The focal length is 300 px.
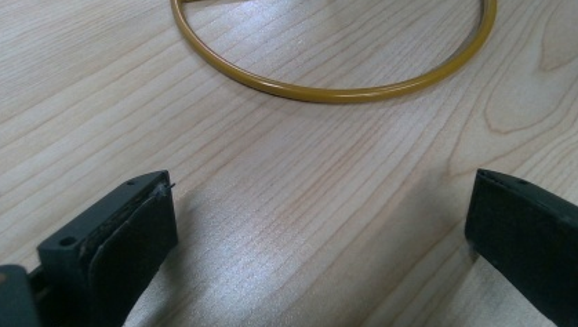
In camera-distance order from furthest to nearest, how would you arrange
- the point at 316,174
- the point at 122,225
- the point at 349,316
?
the point at 316,174
the point at 349,316
the point at 122,225

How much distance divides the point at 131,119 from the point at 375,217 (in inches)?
4.04

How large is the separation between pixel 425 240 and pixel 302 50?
0.308 ft

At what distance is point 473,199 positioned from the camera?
0.076 m

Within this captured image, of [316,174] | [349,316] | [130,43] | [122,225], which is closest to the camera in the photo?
[122,225]

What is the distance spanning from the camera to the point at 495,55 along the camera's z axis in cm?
13.3

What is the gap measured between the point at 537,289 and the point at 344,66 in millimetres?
101

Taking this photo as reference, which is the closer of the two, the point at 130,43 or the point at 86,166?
the point at 86,166

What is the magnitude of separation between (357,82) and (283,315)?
9.4 cm

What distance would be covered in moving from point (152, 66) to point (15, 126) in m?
0.059

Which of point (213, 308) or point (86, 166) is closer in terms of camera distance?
point (213, 308)

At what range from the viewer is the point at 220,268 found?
95 millimetres

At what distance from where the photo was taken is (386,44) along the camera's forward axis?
0.448 feet

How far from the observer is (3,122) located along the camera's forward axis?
0.403ft

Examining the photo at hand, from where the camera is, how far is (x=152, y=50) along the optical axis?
139 millimetres

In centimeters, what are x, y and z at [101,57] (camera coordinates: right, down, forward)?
(-8.7, -4.9, 13.8)

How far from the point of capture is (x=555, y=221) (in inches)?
2.18

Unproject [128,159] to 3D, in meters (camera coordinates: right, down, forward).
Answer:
(-0.061, -0.002, 0.114)

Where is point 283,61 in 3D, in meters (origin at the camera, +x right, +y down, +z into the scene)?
(-0.002, -0.045, 0.133)

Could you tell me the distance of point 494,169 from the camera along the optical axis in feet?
0.356

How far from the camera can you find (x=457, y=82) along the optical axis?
0.127 meters

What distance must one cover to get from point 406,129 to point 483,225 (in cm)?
5.2

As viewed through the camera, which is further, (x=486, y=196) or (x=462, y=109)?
(x=462, y=109)
